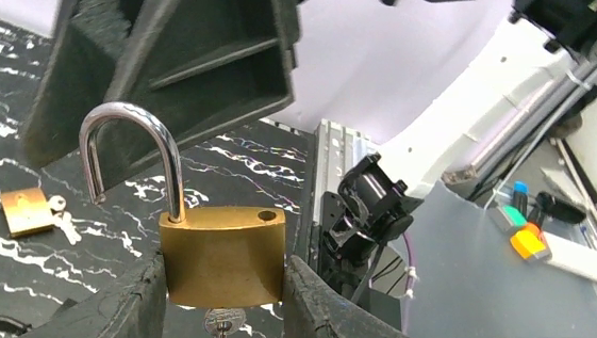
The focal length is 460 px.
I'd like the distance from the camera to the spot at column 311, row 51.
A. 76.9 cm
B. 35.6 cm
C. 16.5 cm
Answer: A
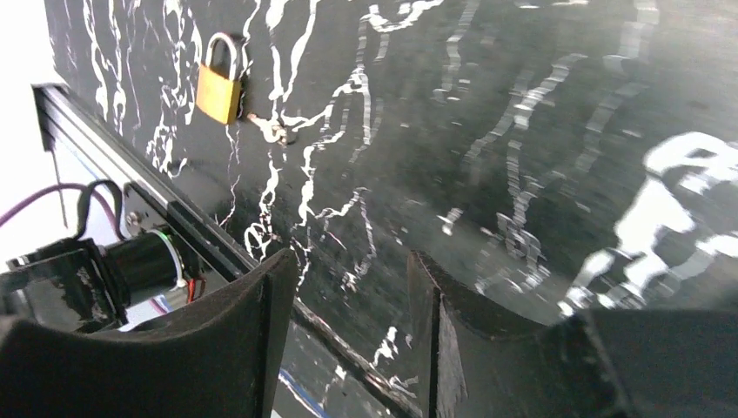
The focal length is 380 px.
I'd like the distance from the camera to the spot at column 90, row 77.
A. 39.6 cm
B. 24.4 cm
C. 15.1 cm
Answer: A
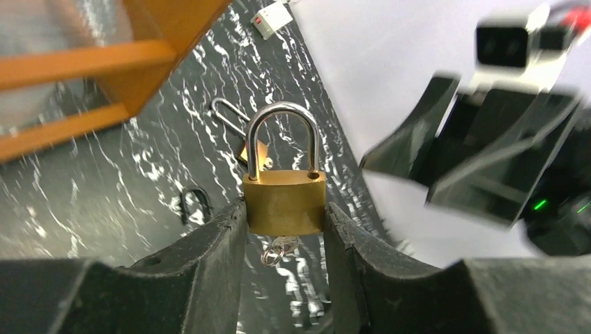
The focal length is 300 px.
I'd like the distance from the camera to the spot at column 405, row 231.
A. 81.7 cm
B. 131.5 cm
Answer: A
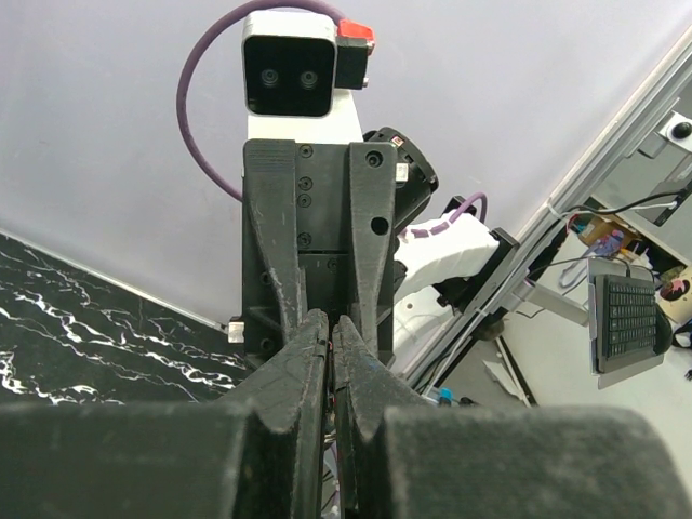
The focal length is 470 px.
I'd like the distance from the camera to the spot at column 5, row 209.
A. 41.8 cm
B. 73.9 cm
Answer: B
